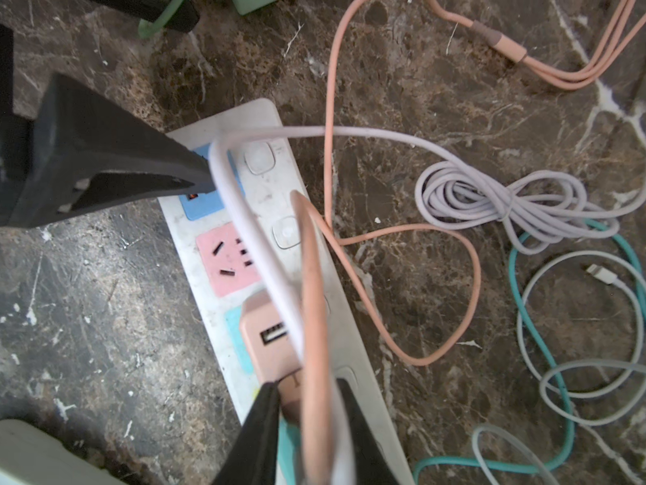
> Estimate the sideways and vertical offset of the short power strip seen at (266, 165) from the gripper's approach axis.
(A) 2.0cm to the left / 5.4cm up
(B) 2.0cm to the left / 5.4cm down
A
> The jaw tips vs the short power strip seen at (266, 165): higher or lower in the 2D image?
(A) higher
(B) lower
B
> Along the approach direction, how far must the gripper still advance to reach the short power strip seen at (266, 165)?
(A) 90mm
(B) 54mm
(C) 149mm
A
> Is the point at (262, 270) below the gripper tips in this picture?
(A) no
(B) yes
A
